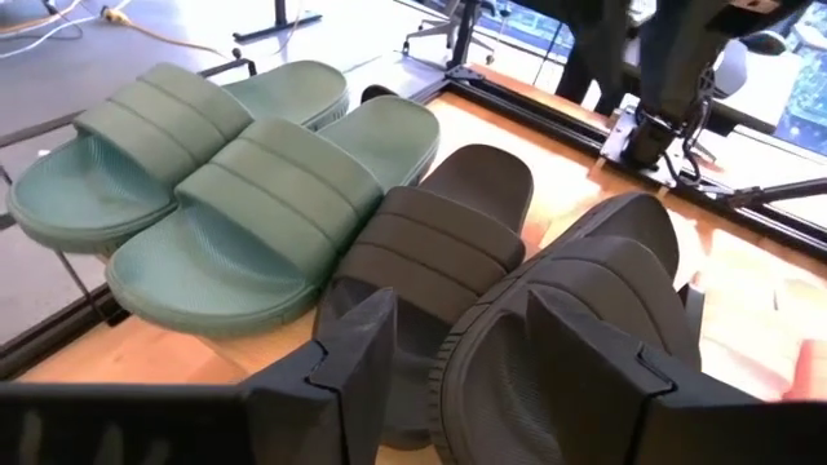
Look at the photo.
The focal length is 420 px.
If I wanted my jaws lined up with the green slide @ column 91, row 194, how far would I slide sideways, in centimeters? left 17.8 centimeters
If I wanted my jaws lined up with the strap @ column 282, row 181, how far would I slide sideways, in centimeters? left 8.0 centimeters
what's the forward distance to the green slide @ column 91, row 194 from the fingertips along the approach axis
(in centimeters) 11.0 centimeters
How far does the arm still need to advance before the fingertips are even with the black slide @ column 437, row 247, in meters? 0.093 meters
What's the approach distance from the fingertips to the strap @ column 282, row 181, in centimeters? 11.4 centimeters
